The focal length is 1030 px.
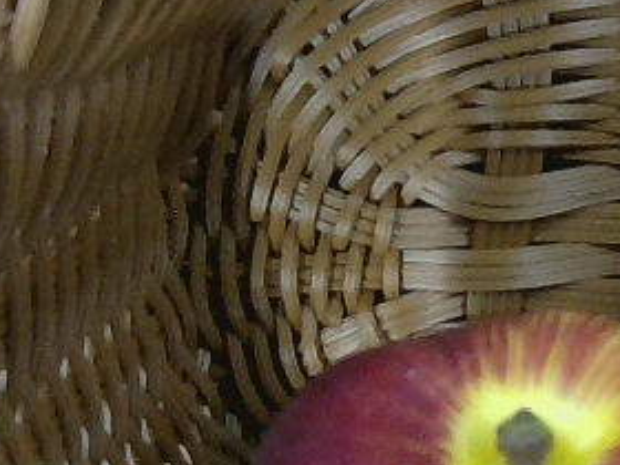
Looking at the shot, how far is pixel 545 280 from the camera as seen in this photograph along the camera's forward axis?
0.640ft

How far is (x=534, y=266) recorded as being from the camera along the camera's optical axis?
0.638ft

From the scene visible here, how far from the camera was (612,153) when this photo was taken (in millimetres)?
186

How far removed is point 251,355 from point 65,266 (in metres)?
0.052

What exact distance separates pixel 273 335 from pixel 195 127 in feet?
0.148

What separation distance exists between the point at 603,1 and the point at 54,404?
0.114 metres

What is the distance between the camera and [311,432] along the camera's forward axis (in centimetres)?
12.9

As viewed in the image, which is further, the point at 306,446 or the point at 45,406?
the point at 45,406

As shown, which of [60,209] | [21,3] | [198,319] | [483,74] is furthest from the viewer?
[198,319]

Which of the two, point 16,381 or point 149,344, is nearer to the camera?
point 16,381

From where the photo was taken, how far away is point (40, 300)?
16.1cm

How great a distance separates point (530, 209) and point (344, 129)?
38mm

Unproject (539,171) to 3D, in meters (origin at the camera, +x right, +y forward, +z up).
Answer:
(0.042, 0.188, 0.011)

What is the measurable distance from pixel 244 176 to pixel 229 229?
1.1 cm

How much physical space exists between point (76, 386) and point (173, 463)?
0.031 metres

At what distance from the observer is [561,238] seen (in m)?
0.194

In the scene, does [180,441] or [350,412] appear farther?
[180,441]

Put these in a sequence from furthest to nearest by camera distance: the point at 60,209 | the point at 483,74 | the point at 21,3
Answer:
the point at 483,74, the point at 60,209, the point at 21,3

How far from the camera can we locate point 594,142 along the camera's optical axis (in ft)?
0.610

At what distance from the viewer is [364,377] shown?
0.440 feet

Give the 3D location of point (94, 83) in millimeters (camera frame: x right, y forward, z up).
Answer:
(-30, 150, 21)

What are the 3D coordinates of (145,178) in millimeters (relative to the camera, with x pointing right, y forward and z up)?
(-28, 180, 9)

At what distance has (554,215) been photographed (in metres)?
0.192
